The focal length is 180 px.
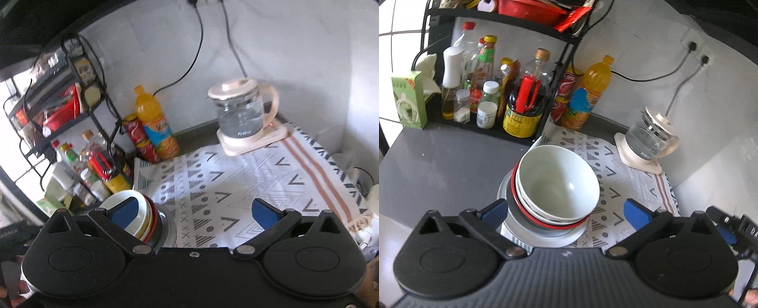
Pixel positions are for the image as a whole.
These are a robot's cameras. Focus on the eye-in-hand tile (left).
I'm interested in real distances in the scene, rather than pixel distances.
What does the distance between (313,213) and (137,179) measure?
0.516 metres

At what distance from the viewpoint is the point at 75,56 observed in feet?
1.222

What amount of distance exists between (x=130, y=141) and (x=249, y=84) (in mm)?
462

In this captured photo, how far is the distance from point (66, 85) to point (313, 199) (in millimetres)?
830

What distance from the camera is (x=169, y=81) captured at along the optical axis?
0.560 metres

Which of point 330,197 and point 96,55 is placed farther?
point 96,55

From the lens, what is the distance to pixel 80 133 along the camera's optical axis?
1.979ft

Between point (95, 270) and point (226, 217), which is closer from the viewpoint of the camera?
point (95, 270)

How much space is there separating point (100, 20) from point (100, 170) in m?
0.494

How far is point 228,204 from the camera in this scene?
424mm

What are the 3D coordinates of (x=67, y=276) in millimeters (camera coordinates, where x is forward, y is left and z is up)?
(33, 39, -37)

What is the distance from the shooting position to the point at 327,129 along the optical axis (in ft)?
2.602

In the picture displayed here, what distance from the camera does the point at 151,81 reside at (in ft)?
1.797

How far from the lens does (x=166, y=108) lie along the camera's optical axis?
24.35 inches

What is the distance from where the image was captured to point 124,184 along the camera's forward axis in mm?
531

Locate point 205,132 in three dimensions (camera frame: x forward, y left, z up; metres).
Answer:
(0.671, -0.042, 0.088)

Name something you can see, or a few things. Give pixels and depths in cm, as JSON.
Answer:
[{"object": "cloth", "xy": [237, 180], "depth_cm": 47.4}]

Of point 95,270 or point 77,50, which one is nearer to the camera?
point 95,270
